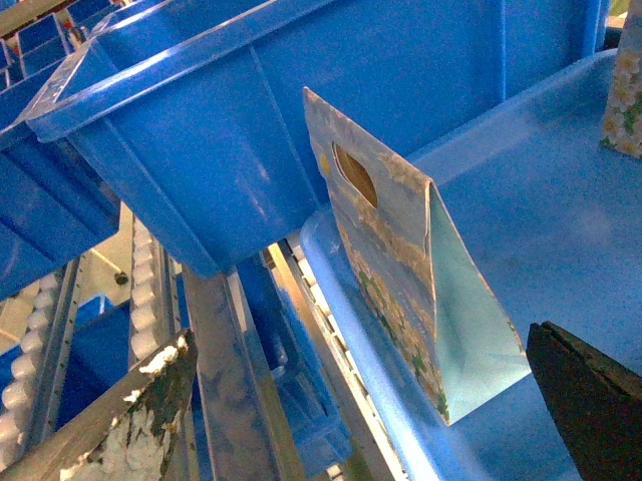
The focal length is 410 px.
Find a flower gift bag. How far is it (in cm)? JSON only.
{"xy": [424, 290], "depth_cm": 15.2}
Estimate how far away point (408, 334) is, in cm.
22.0
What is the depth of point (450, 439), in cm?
21.0
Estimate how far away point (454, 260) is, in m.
0.142
